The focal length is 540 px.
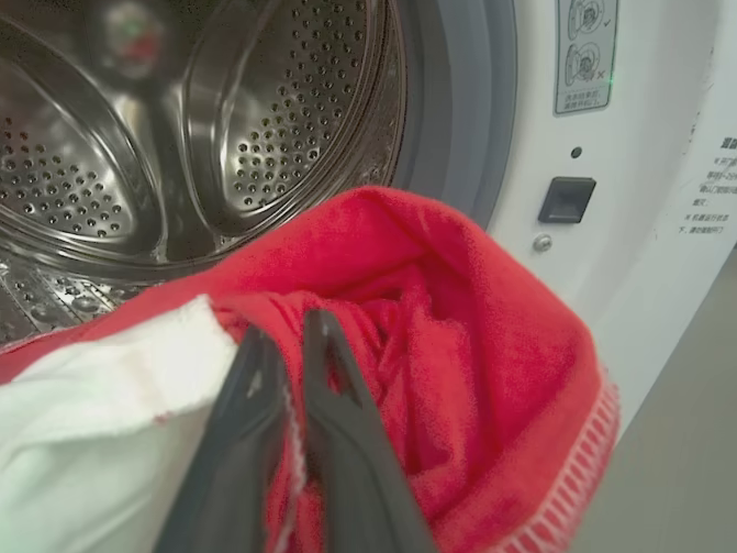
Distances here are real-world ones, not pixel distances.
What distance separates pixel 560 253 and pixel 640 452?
680 mm

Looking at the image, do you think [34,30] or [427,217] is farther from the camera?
[34,30]

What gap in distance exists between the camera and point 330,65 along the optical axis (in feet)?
1.690

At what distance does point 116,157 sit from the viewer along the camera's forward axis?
21.13 inches

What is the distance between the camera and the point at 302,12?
0.482 m

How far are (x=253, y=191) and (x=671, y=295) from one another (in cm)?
41.7

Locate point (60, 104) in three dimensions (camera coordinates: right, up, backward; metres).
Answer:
(-0.304, 0.171, -0.493)

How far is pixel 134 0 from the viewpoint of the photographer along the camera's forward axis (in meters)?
0.463

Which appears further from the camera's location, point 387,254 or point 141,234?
point 141,234

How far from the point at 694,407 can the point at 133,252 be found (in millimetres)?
913

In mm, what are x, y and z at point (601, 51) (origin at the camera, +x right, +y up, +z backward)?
(93, 91, -226)

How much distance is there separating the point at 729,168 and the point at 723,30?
0.067 m

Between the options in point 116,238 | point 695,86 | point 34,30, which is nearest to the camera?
point 695,86

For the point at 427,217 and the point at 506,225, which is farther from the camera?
the point at 506,225

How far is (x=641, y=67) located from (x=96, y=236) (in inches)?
21.39

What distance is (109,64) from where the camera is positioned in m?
0.488

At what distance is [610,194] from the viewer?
0.266 meters

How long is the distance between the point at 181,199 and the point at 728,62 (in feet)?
1.645

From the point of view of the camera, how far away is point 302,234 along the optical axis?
122mm

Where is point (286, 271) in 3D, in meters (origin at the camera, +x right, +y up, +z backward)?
(-0.018, 0.001, -0.120)

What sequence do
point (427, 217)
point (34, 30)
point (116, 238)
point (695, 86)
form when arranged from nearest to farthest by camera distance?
point (427, 217)
point (695, 86)
point (34, 30)
point (116, 238)

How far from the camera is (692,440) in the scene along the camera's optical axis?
86.9 cm

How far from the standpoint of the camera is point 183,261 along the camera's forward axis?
0.606 metres
